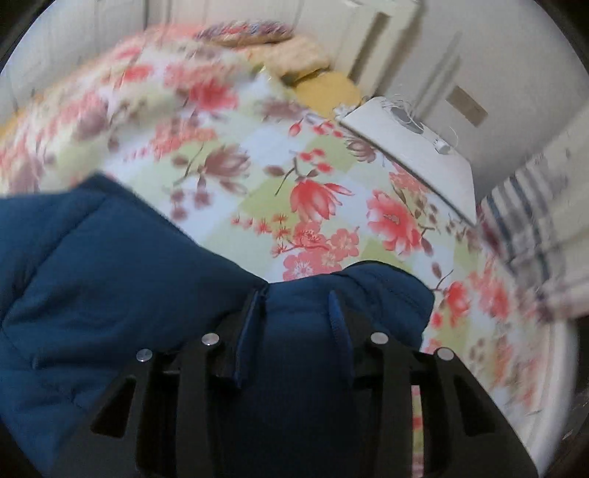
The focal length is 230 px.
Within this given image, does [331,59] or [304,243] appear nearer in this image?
[304,243]

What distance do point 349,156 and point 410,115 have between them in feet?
2.06

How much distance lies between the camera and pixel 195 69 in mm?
224

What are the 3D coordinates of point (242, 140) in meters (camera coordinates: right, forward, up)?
(-0.058, 0.239, 0.117)

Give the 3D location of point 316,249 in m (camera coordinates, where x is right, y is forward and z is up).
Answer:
(0.020, 0.199, -0.006)

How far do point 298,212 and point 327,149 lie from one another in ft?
0.36

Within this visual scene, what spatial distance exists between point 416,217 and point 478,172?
30.73 inches

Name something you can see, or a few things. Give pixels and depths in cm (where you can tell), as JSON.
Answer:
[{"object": "white nightstand", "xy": [409, 147], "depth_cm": 55.5}, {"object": "jacket", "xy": [110, 294]}]

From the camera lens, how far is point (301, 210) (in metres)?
0.21

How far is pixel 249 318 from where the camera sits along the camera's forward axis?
0.318ft

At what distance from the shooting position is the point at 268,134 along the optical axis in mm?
254

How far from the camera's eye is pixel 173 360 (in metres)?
0.07

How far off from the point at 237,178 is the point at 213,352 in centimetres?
17.6

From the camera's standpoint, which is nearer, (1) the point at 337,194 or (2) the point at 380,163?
(1) the point at 337,194

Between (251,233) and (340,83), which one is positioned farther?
(340,83)

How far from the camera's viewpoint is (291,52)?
558mm

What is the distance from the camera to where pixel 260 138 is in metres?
0.25

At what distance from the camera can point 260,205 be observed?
205 mm
